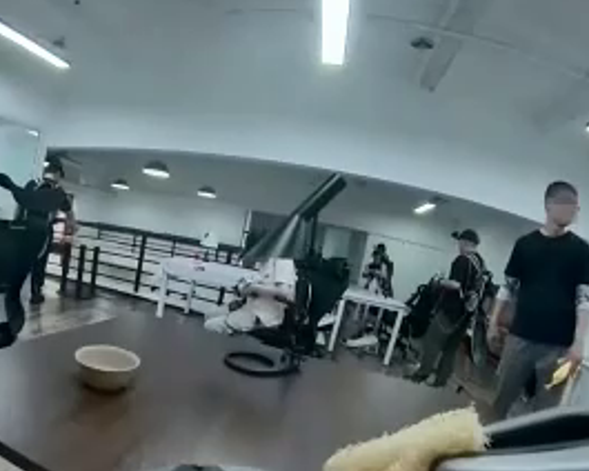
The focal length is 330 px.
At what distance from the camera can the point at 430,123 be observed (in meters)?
4.000

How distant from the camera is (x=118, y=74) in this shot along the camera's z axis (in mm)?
4177

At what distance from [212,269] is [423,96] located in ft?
10.273

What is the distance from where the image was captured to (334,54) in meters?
2.834

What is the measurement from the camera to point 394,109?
401.1cm

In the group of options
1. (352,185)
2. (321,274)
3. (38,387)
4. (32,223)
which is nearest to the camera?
(38,387)

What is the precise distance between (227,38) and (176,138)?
138.4 cm

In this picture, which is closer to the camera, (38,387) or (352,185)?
(38,387)

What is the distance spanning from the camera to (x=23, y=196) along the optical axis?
1068 millimetres

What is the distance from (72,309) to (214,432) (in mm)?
3336

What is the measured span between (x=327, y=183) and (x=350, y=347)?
12.348 ft

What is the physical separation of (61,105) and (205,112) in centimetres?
240.5

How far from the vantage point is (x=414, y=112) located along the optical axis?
400.3cm

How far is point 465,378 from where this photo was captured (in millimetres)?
3902

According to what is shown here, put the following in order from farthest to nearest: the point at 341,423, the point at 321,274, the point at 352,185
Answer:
the point at 352,185 → the point at 321,274 → the point at 341,423

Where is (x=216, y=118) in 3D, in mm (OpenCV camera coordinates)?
(-912, -1486, 4133)

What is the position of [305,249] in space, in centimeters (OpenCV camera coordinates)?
(2.7, 3.3, 80.8)

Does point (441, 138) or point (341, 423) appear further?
point (441, 138)

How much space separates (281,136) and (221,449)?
398.4 centimetres

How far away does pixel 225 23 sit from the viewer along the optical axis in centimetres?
358.6

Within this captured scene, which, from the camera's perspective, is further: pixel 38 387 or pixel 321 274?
pixel 321 274

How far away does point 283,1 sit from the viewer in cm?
318.5

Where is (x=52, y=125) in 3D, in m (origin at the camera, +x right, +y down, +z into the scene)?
(-3.578, -1.896, 4.300)
